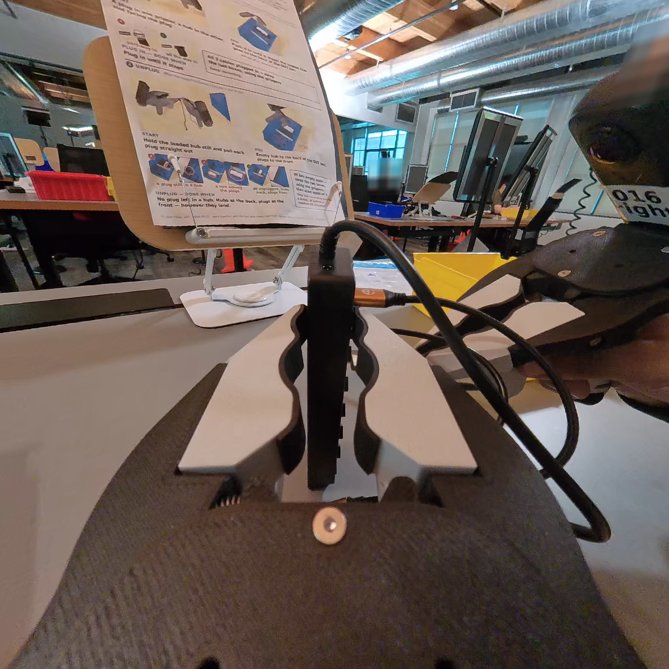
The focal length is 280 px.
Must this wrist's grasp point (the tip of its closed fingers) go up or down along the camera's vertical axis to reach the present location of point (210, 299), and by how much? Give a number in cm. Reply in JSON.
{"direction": "up", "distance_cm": 5.0}

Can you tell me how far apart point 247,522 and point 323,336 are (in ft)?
0.28

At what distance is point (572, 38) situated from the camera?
376.6cm

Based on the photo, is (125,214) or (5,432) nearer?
(5,432)

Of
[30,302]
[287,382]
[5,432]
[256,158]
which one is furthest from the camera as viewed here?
[30,302]

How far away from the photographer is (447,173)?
2.48m

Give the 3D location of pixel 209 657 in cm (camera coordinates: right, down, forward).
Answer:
(-1.6, 4.3, 3.7)

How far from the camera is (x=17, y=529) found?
6.91 inches

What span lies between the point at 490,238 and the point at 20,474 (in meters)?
4.62

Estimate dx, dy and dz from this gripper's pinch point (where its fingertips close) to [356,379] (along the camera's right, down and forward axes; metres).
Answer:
(0.027, 0.069, 0.187)

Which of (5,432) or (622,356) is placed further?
(5,432)

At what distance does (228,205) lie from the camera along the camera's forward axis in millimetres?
365

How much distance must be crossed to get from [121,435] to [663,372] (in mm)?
380

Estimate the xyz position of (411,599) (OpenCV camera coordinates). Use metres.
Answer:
(0.012, 0.040, 0.042)

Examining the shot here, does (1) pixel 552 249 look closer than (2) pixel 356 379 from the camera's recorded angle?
Yes

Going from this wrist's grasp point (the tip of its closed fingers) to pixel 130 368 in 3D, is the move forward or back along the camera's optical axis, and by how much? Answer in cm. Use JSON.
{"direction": "forward", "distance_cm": 17.2}

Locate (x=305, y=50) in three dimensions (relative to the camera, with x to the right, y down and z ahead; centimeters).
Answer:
(-4.8, -46.8, 46.2)

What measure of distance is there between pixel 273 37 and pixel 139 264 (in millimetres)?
3190

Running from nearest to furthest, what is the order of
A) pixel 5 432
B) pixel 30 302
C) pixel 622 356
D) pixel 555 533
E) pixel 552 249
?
pixel 555 533 → pixel 622 356 → pixel 552 249 → pixel 5 432 → pixel 30 302

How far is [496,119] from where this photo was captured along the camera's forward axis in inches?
42.50

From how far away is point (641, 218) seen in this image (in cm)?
15.9

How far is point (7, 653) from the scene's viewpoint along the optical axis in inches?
5.15

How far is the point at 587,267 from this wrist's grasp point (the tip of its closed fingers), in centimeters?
14.9

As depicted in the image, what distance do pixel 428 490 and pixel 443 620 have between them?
2.4cm

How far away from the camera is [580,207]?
4.97 m

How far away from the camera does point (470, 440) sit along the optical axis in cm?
6.9

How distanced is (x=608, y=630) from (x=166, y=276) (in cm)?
328.8
